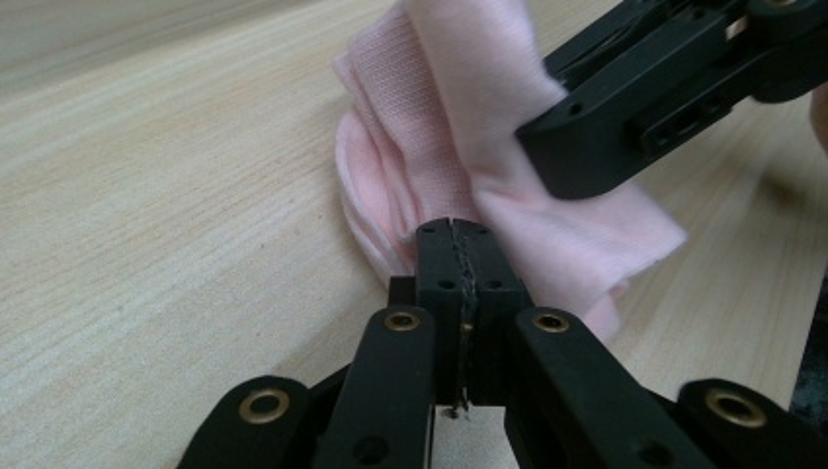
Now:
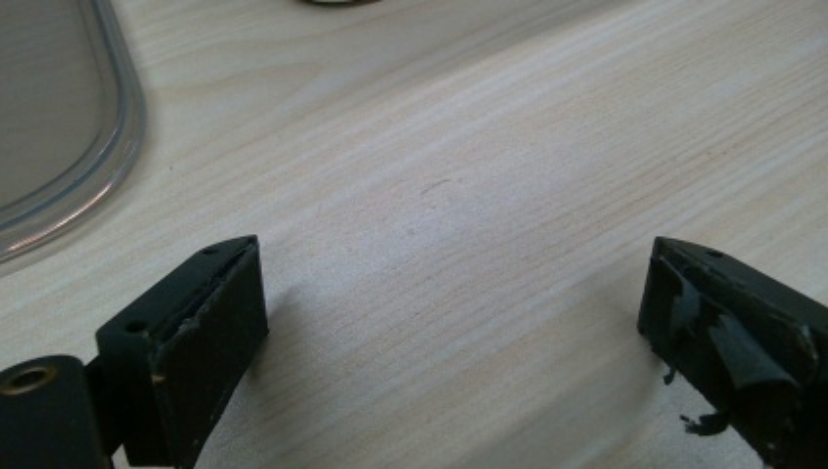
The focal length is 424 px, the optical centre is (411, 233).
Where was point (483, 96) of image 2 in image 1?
[77, 113]
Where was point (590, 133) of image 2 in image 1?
[197, 144]
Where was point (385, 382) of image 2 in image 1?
out of view
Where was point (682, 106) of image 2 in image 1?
[296, 112]
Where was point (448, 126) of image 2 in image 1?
[22, 147]
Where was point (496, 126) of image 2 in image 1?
[88, 143]
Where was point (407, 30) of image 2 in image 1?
out of view
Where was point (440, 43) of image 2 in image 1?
[31, 56]
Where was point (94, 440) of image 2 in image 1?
on the gripper
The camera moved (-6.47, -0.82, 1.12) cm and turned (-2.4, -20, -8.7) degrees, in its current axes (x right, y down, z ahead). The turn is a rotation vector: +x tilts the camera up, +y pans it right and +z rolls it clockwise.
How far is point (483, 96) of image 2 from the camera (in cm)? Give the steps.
In image 1: (77, 113)
Lens distortion: small
Without the rotation = (77, 113) rotated by (2.4, 20, 8.7) degrees = (287, 84)
Shift in x = 287 - 483 = -196 px
Pixels from centre = 287 - 411 = -124 px
Depth = (focal length * move right - pixels from centre * move ahead) / shift = (424 * (-6.47) - (-124) * 1.12) / (-196) = (-2743.28 - (-138.88)) / (-196) = -2604.4 / (-196) = 13.3 cm
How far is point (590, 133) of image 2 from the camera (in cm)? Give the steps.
In image 1: (197, 144)
Lens distortion: small
Without the rotation = (197, 144) rotated by (2.4, 20, 8.7) degrees = (374, 117)
Shift in x = 374 - 590 = -216 px
Pixels from centre = 374 - 411 = -37 px
Depth = (focal length * move right - pixels from centre * move ahead) / shift = (424 * (-6.47) - (-37) * 1.12) / (-216) = (-2743.28 - (-41.44)) / (-216) = -2701.84 / (-216) = 12.5 cm
